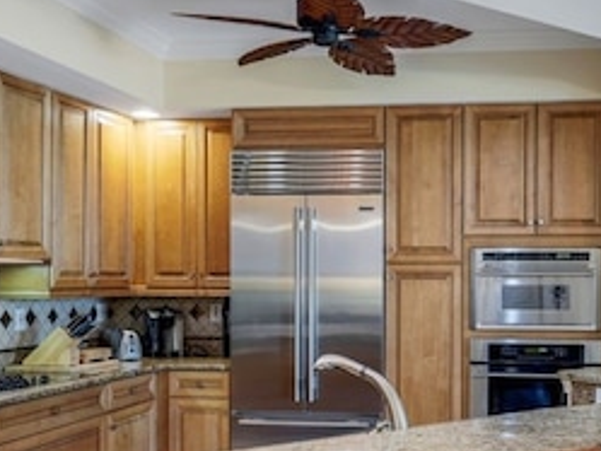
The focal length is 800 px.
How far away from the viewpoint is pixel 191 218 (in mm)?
4891

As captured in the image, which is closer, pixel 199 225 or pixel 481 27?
pixel 481 27

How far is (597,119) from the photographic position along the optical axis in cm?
405

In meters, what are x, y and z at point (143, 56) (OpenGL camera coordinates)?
(-0.79, 0.88, -4.60)

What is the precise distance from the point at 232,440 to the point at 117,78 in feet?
6.52

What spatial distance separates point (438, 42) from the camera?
328 cm

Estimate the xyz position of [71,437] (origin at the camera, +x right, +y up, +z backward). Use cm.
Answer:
(-102, -98, -387)

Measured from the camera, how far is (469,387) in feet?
13.5

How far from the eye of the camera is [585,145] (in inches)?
160

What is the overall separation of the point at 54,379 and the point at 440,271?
1.94 m

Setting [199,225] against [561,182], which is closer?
[561,182]

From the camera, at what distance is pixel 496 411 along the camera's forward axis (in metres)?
4.08

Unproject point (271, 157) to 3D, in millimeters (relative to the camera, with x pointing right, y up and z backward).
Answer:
(-134, 360, -4546)

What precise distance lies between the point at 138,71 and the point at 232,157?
0.64 metres

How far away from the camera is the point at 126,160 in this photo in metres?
4.91

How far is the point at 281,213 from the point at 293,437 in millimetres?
1224

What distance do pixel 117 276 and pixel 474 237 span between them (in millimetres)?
2010

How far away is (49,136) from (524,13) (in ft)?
8.18

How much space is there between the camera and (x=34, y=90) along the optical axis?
422 centimetres

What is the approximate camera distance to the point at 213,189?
16.0ft
